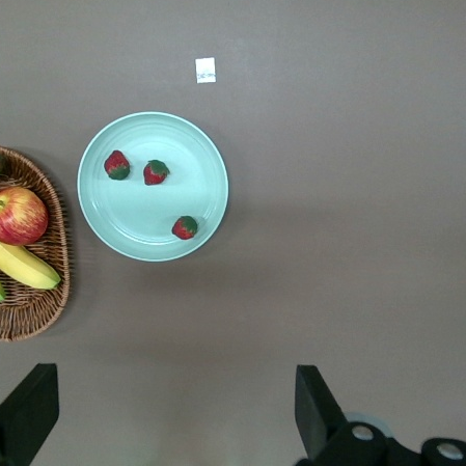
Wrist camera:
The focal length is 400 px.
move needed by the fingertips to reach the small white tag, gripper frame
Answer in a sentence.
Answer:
Travel 13 millimetres to the right, 220 millimetres up and 373 millimetres forward.
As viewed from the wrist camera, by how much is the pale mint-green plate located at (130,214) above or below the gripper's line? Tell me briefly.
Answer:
Approximately 37 millimetres up.
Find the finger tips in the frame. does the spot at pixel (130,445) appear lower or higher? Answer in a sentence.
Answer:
In the frame, the spot at pixel (130,445) appears lower than the finger tips.
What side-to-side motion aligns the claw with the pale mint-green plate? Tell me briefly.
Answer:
Probably 92 millimetres to the left.
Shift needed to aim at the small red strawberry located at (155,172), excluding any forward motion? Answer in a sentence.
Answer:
52 millimetres to the left and 93 millimetres up should do it.
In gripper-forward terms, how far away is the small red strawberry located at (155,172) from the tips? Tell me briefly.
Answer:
Estimated 358 millimetres.
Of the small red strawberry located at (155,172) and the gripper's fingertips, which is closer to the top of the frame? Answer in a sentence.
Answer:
The small red strawberry located at (155,172) is closer to the top edge than the gripper's fingertips.
